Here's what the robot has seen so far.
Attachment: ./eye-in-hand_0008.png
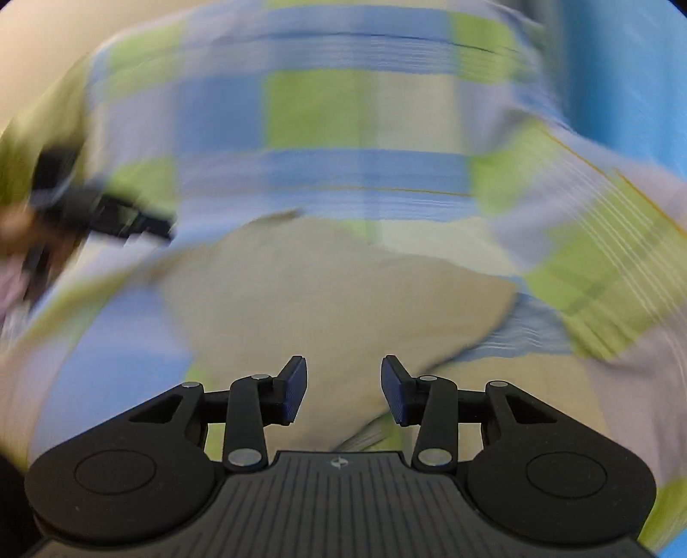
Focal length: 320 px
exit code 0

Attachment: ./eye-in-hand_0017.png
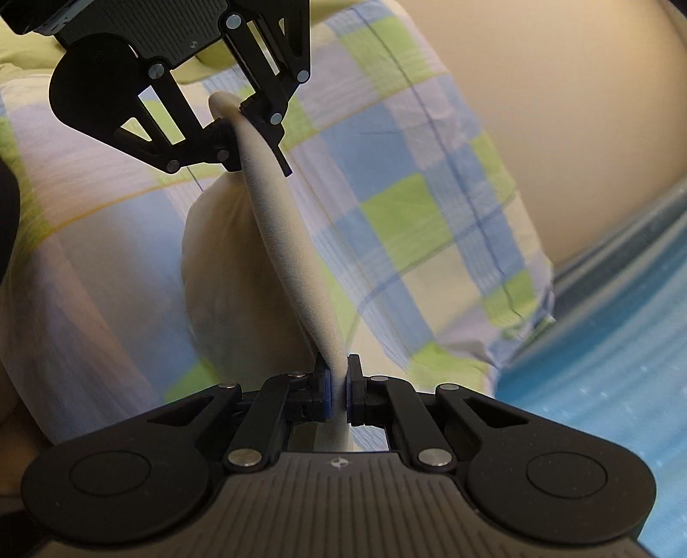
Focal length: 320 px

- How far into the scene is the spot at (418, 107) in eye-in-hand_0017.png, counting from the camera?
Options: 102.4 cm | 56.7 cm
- 56.7 cm
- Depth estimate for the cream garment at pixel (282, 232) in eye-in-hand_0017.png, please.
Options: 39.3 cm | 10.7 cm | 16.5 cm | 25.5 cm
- 10.7 cm
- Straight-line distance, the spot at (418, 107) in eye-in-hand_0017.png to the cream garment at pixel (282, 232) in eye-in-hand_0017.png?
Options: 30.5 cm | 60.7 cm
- 60.7 cm
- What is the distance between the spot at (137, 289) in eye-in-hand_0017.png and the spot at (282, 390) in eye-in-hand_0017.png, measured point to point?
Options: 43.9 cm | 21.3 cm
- 21.3 cm
